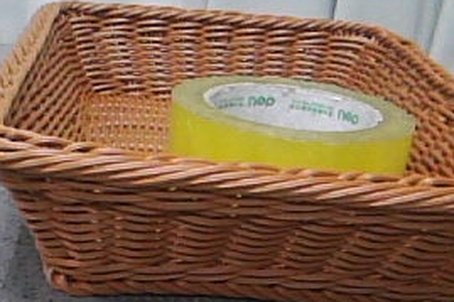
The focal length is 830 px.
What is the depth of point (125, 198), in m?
0.285
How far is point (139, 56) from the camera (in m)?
0.578
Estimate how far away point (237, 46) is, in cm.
58.3
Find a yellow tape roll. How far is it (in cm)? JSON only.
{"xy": [230, 118], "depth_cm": 34.8}
